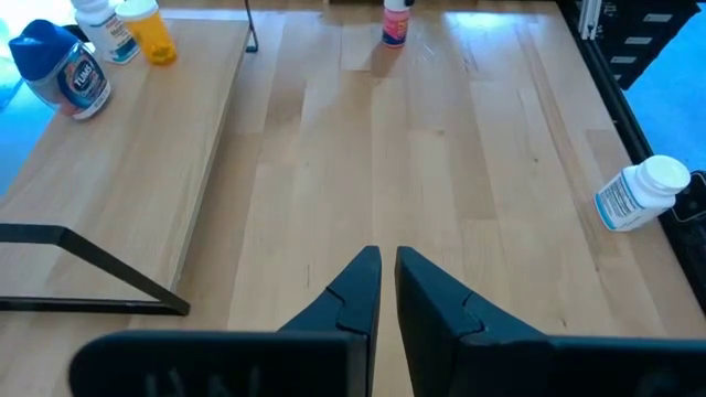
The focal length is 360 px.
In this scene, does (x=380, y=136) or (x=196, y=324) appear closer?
(x=196, y=324)

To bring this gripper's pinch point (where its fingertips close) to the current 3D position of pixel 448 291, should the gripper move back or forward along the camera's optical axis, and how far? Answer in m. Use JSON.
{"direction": "back", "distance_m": 0.035}

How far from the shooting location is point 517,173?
0.443 meters

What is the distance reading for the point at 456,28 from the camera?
614 mm

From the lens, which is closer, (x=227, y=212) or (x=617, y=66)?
(x=227, y=212)

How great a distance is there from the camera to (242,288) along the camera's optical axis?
1.216 feet

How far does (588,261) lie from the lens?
0.379 m

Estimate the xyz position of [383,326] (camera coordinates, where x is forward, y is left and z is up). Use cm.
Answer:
(35.1, -2.7, -12.2)

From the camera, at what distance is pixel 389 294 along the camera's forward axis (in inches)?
14.48

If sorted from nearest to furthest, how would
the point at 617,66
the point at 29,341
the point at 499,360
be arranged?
the point at 499,360 < the point at 29,341 < the point at 617,66

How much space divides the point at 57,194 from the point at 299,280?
0.268 m

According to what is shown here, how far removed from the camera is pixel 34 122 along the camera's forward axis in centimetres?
48.7

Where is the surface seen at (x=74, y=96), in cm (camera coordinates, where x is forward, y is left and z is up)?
(38.6, 30.8, 11.6)

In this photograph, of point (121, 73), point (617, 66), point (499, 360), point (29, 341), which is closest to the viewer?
point (499, 360)

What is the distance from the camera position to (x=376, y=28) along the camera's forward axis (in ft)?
2.012

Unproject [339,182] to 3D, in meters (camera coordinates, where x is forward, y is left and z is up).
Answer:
(0.441, 0.021, 0.024)

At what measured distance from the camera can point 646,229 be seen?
393 mm

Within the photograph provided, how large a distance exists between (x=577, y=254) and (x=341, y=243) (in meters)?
0.257

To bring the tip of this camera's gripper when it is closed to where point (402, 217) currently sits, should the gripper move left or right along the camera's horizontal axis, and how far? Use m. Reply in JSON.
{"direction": "right", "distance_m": 0.043}

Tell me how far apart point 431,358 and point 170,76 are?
50.9 centimetres

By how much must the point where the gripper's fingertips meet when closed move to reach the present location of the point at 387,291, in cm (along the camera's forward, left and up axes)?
(26.0, -2.2, -7.3)

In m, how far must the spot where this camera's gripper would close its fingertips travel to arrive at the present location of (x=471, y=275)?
0.295

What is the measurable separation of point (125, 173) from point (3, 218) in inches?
4.57

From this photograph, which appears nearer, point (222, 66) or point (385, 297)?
point (385, 297)

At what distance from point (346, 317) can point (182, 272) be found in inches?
14.51

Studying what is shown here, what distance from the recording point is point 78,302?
324 millimetres

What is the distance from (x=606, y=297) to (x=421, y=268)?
369mm
